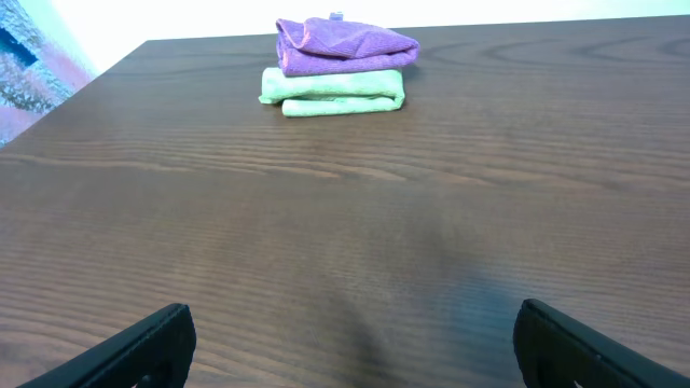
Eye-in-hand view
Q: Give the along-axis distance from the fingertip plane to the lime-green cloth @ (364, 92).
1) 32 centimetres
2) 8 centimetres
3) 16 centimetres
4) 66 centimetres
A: 1)
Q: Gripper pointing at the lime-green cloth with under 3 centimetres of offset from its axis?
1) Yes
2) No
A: 1)
